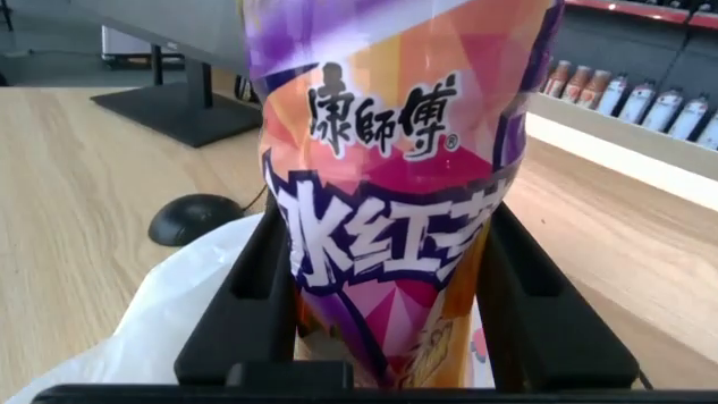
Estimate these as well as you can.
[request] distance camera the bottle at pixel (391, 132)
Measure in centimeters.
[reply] 6.3 cm
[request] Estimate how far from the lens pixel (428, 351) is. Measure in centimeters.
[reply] 9.4 cm
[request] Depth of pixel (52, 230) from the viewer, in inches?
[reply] 13.2 in
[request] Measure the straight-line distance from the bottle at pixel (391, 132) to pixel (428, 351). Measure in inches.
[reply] 2.3 in
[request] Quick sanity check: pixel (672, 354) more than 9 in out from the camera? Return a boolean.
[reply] true
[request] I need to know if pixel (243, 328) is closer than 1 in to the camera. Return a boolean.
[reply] false
